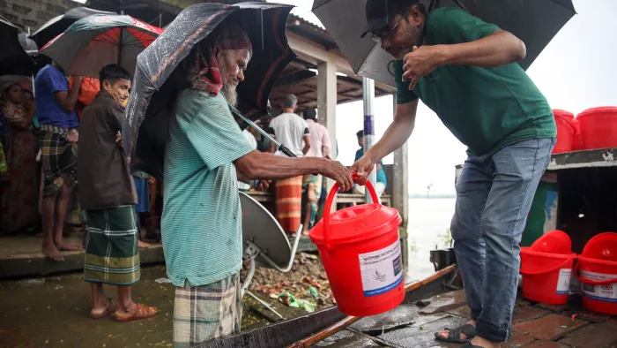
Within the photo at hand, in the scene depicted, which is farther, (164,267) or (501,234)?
(164,267)

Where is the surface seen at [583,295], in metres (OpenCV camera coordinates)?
(2.16, 0.95, 3.13)

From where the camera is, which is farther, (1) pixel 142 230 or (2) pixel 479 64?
(1) pixel 142 230

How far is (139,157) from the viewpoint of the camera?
200 centimetres

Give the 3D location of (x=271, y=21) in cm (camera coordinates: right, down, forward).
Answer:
(-21, -88, 232)

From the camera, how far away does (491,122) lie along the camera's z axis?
84.8 inches

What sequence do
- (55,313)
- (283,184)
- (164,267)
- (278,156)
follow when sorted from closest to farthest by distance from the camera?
(278,156), (55,313), (164,267), (283,184)

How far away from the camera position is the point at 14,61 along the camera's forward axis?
14.0 ft

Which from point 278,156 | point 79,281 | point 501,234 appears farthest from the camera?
point 79,281

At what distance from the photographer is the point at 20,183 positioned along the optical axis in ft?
18.6

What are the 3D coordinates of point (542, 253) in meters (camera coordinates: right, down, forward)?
(1.92, 0.65, 3.27)

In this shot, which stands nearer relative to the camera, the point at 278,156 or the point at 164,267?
the point at 278,156

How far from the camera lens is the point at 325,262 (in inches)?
80.7

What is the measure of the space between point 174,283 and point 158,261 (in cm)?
379

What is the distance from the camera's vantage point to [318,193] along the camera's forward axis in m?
6.89

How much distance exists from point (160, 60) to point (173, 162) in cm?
46

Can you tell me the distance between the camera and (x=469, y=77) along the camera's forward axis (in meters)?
2.14

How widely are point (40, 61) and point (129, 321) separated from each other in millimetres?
3714

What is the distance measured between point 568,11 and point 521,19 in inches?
10.0

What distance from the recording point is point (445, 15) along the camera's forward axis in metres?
2.11

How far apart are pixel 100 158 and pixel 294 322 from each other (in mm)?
2164

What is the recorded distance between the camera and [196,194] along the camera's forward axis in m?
1.76

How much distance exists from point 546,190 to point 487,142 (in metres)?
2.23
